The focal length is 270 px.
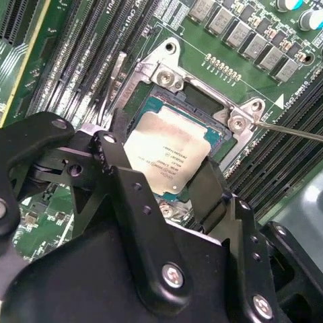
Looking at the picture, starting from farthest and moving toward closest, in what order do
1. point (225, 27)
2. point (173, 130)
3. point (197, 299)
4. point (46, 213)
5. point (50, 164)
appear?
point (46, 213) → point (173, 130) → point (225, 27) → point (50, 164) → point (197, 299)

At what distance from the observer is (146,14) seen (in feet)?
0.405

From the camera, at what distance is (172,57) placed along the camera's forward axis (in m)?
0.133

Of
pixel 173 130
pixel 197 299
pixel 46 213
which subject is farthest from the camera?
pixel 46 213

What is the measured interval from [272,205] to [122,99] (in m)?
0.121

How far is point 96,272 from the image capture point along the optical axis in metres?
0.060

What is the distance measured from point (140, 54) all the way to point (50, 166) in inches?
2.85

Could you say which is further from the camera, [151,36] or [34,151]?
[151,36]

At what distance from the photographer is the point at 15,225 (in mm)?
59

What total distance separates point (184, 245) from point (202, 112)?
0.278 ft

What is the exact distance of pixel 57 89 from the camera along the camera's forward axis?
0.136 metres

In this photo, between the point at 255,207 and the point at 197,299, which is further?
the point at 255,207

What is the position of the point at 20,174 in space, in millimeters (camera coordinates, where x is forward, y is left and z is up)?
(80, 44, -4)

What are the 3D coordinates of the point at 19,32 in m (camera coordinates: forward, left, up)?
(0.118, 0.066, 0.060)

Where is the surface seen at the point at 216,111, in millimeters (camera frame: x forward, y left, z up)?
(147, -30, 27)

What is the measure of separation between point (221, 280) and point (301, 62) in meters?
0.118

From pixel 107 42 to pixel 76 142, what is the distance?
0.181 feet

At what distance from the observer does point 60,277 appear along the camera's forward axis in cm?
5.5

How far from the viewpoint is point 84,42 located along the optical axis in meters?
0.127

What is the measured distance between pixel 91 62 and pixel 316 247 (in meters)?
0.159

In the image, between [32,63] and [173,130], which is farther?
[173,130]

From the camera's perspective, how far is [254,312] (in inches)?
2.59

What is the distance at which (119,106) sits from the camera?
14.4cm
